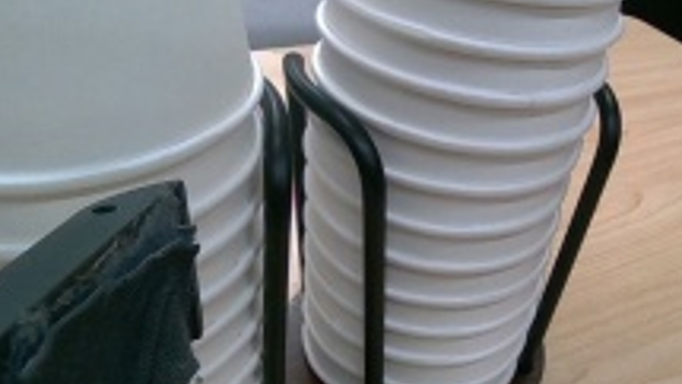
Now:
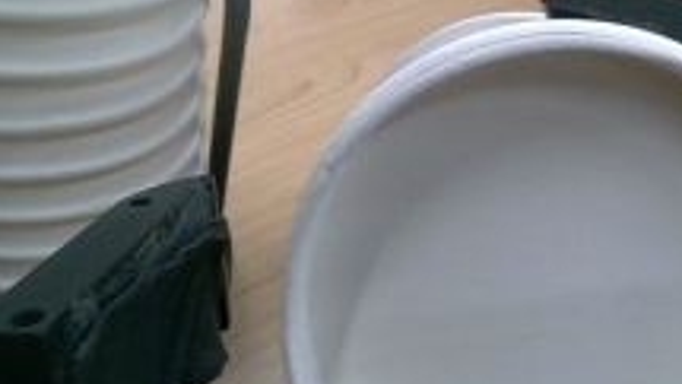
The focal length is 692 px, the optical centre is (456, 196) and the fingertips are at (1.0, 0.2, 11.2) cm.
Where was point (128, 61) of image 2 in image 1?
[536, 186]
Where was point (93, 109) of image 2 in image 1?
[501, 221]
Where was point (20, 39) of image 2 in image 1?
[473, 166]
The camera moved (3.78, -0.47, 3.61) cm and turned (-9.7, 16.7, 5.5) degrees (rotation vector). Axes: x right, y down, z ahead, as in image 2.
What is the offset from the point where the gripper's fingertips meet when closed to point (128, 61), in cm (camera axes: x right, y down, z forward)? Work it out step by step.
Match in image 1: (536, 186)
Lens distortion: small
Corrected for the turn = (536, 186) rotated by (9.7, -16.7, -5.5) degrees = (325, 68)
Shift in x = 325 - 128 = 197 px
Pixels from centre = 325 - 456 = -131 px
Depth = (focal length * move right - pixels from centre * move ahead) / shift = (692 * 3.78 - (-131) * 3.61) / 197 = (2615.76 - (-472.91)) / 197 = 3088.67 / 197 = 15.7 cm
Right of the camera = (x - centre x) * depth / focal length = (128 - 456) * 15.7 / 692 = -7.4 cm
Down from the camera = (y - centre y) * depth / focal length = (61 - 196) * 15.7 / 692 = -3.1 cm
From the fingertips = (right, down, depth) - fingertips = (-7.4, -3.1, 15.7) - (1.0, 0.2, 11.2) = (-8.4, -3.3, 4.5) cm
Between the fingers? no
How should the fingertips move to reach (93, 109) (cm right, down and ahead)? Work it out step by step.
Match in image 1: (501, 221)
Lens distortion: small
Corrected for the turn = (501, 221) rotated by (9.7, -16.7, -5.5) degrees = (292, 107)
Shift in x = 292 - 93 = 199 px
Pixels from centre = 292 - 456 = -164 px
Depth = (focal length * move right - pixels from centre * move ahead) / shift = (692 * 3.78 - (-164) * 3.61) / 199 = (2615.76 - (-592.04)) / 199 = 3207.8 / 199 = 16.1 cm
Right of the camera = (x - centre x) * depth / focal length = (93 - 456) * 16.1 / 692 = -8.4 cm
Down from the camera = (y - centre y) * depth / focal length = (109 - 196) * 16.1 / 692 = -2.0 cm
From the fingertips = (right, down, depth) - fingertips = (-8.4, -2.0, 16.1) - (1.0, 0.2, 11.2) = (-9.4, -2.2, 4.9) cm
Between the fingers? no
